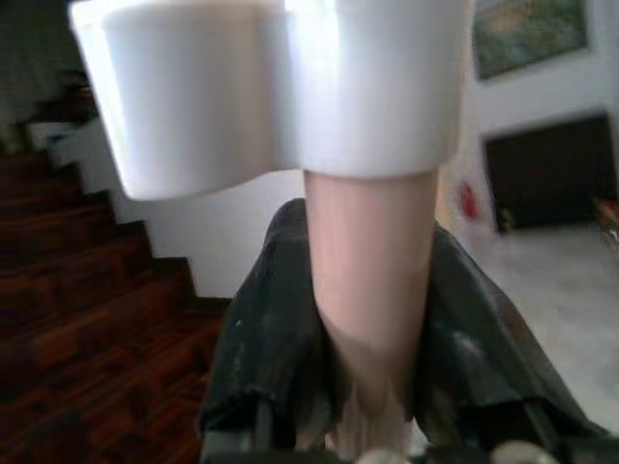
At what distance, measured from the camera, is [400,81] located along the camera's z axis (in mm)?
60

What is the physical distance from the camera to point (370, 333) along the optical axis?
57 mm

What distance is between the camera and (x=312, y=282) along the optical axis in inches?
2.49

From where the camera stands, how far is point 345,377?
2.38 inches

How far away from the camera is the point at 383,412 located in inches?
2.45

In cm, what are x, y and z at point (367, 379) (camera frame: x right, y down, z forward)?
(0.9, 2.4, 6.0)

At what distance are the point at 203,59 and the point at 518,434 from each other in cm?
8.1

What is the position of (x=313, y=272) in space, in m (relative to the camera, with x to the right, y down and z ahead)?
(0.000, 0.007, 0.060)

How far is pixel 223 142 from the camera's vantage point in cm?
6.6

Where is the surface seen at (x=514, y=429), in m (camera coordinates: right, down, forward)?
(0.035, 0.035, 0.066)

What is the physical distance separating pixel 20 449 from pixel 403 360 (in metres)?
1.048

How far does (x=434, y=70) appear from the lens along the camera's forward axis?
0.061 meters

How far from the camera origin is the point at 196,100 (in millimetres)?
62

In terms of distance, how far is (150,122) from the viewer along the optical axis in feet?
0.208

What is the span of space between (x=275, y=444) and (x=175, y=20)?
6.8 centimetres

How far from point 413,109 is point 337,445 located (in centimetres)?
5.8

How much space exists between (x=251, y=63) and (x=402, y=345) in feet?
0.168

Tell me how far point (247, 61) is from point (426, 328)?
5.2 centimetres
